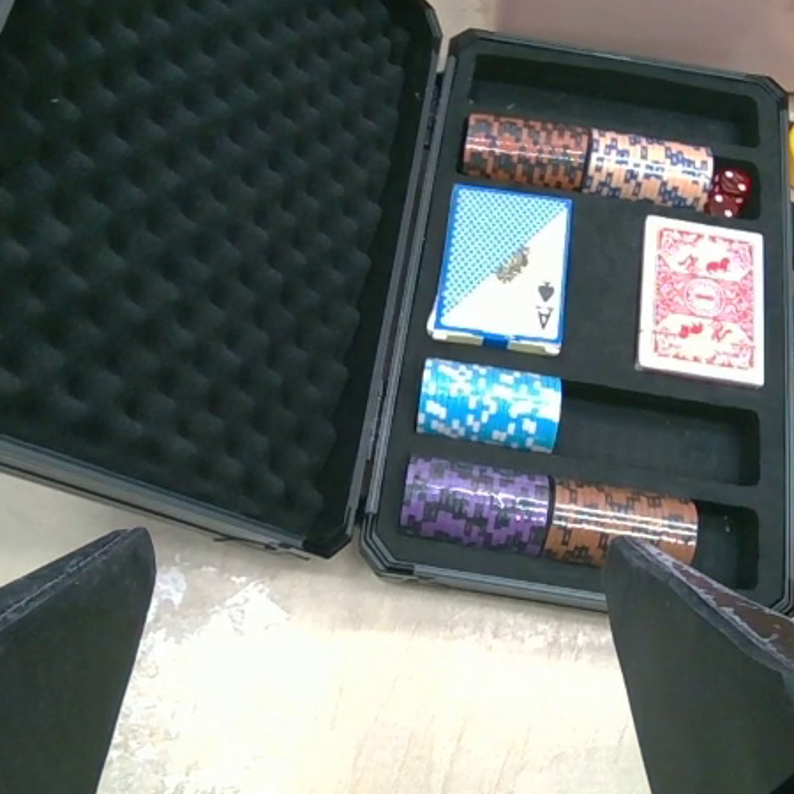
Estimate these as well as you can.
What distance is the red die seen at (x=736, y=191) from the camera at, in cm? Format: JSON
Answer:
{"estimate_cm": 44.1}
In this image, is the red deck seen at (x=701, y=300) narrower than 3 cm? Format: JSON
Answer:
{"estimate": false}
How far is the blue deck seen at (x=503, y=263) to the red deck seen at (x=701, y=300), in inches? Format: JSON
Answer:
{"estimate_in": 4.2}
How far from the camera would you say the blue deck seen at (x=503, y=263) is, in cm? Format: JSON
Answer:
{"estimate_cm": 40.1}
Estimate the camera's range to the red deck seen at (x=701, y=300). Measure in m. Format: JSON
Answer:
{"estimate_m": 0.402}
